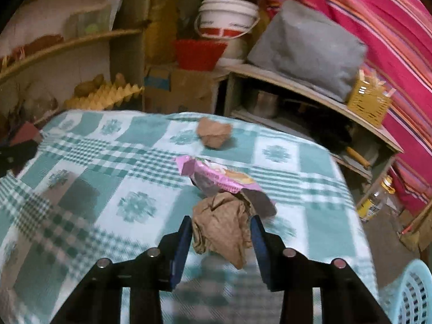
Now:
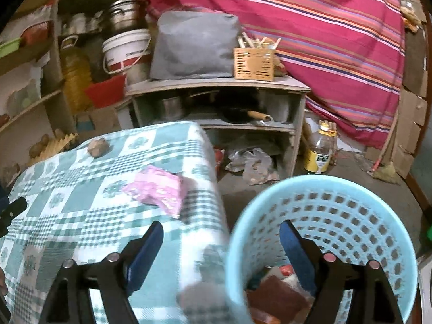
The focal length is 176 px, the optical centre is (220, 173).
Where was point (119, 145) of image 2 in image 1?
[247, 144]
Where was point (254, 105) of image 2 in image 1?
[349, 140]
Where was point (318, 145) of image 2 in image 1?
[376, 196]
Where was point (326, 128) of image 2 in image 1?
[389, 183]
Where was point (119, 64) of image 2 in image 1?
[218, 30]
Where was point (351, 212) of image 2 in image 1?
[416, 288]
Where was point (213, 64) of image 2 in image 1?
[329, 81]
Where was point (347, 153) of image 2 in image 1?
[387, 207]
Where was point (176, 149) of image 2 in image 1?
[333, 190]
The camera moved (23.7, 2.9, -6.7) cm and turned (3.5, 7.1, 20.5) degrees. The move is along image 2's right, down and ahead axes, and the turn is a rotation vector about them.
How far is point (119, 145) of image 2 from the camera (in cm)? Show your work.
Same point in image 1: (247, 144)
Lens distortion: too large to triangulate
Depth by eye ≈ 37.1 cm
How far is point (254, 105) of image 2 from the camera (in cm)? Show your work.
Same point in image 1: (349, 140)
Lens distortion: too large to triangulate
Depth by eye ≈ 72.3 cm
